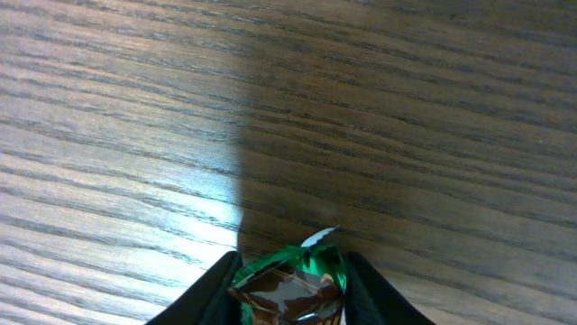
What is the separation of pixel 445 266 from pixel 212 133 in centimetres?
8.5

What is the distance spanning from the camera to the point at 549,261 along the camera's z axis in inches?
3.49

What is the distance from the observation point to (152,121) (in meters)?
0.090

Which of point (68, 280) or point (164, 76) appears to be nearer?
point (164, 76)

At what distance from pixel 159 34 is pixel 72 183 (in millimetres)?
60

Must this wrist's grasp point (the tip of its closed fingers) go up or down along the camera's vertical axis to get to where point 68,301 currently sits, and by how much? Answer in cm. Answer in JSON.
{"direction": "down", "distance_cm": 2.1}

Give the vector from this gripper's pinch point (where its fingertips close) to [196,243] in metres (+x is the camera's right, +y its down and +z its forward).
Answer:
(-0.031, -0.006, 0.005)

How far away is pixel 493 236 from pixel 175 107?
0.104 metres

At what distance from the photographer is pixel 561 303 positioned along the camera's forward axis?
92mm

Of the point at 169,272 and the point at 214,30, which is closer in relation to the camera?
the point at 214,30

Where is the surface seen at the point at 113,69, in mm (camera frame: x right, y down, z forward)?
(-53, -28, 86)

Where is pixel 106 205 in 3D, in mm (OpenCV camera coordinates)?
(-63, 15, 100)

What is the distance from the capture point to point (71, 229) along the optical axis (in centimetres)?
10.4

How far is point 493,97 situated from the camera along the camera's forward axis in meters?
0.078

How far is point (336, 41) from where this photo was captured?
78mm

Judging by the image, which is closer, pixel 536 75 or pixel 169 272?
pixel 536 75

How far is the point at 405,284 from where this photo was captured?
96 millimetres

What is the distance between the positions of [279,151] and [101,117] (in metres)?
0.057

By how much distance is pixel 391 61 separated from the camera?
0.078 m

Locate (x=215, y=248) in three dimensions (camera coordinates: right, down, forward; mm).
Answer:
(-26, 29, 100)

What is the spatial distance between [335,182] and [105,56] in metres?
0.078

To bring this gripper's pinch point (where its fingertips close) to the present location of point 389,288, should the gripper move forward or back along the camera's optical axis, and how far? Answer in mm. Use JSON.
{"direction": "back", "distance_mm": 27}

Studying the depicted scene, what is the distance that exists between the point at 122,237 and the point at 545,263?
0.456 feet

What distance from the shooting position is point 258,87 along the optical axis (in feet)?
0.274

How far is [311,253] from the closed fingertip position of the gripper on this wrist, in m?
0.016
